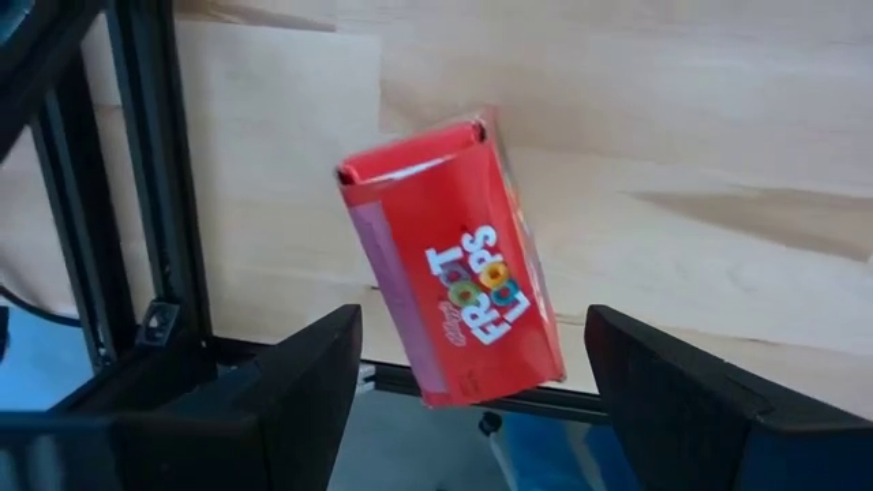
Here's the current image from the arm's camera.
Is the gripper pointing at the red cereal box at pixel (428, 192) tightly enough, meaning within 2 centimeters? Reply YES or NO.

NO

